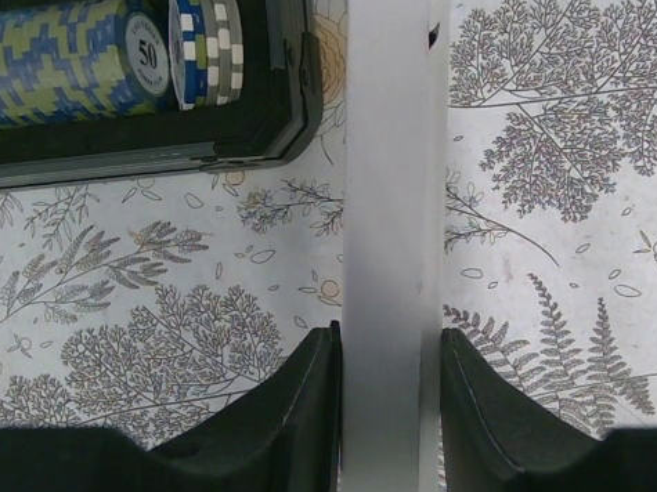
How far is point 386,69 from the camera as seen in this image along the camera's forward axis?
0.408 feet

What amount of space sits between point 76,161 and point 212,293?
0.252 ft

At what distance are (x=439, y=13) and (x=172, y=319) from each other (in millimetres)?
188

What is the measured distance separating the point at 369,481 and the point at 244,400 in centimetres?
4.4

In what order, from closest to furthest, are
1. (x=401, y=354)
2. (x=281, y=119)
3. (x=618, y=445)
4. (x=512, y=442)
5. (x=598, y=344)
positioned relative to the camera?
(x=618, y=445) < (x=512, y=442) < (x=401, y=354) < (x=281, y=119) < (x=598, y=344)

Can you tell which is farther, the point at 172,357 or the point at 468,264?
the point at 172,357

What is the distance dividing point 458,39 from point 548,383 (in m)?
0.14

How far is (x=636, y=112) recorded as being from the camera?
21.2 cm

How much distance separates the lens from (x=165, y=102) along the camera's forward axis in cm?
21.6

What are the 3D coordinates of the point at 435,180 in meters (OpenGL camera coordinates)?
(0.024, 0.014, -0.130)

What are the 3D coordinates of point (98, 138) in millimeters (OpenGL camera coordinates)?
(-78, 36, -214)

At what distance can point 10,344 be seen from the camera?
0.29 metres

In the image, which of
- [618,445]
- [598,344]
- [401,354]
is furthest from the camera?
[598,344]

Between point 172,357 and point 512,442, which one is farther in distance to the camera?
point 172,357

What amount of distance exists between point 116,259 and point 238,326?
6.4cm

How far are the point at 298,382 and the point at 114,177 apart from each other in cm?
17.7

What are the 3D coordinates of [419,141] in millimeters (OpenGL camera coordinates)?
(19, 22, -124)

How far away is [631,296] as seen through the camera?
21.5 centimetres

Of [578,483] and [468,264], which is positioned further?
[468,264]

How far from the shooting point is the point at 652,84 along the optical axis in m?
0.21

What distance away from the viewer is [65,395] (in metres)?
0.29

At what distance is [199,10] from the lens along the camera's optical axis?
7.58 inches

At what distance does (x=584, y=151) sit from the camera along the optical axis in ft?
0.72
